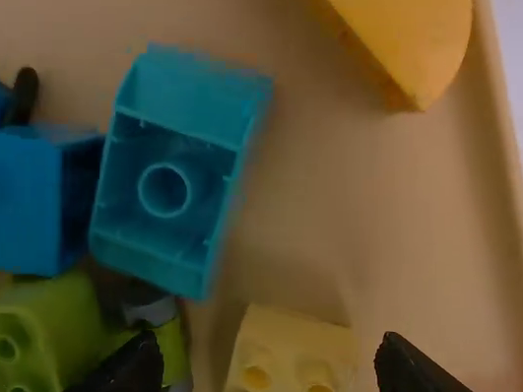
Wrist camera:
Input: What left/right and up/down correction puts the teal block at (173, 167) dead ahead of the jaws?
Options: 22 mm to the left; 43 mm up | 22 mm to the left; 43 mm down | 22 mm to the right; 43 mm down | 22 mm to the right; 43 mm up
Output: 22 mm to the left; 43 mm up
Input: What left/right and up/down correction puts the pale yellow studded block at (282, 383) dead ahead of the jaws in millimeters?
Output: 4 mm to the right; 11 mm down
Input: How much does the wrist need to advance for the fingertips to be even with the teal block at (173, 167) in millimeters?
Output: 15 mm
